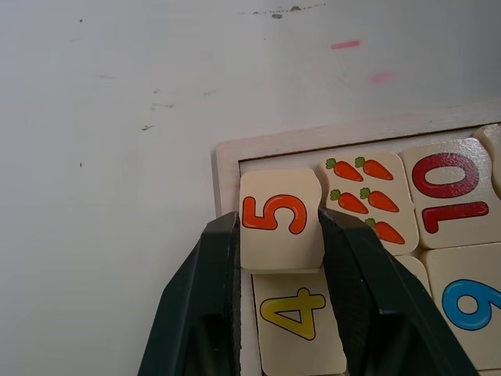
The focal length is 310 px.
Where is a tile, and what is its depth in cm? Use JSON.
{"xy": [280, 230], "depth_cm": 9.7}
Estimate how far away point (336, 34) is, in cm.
12.5
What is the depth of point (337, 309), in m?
0.09
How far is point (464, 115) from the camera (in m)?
0.11
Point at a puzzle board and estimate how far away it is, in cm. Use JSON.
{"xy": [232, 150], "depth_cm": 11.8}
